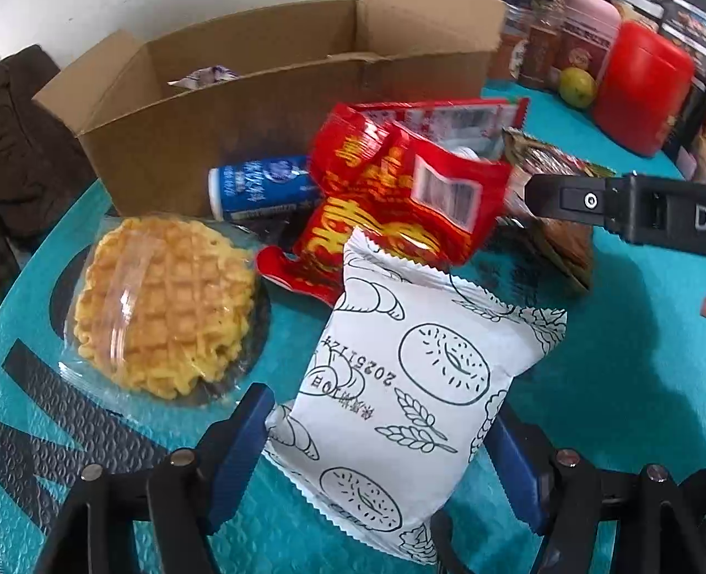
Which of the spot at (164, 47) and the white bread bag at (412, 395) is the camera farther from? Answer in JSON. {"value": "spot at (164, 47)"}
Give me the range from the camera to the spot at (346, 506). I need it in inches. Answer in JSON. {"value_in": 2.9}
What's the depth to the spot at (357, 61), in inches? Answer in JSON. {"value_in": 5.2}
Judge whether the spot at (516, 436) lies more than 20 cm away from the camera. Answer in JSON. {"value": false}
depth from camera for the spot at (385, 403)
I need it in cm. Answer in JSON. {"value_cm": 8.3}
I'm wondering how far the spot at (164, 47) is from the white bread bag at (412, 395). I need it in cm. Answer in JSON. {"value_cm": 37.9}
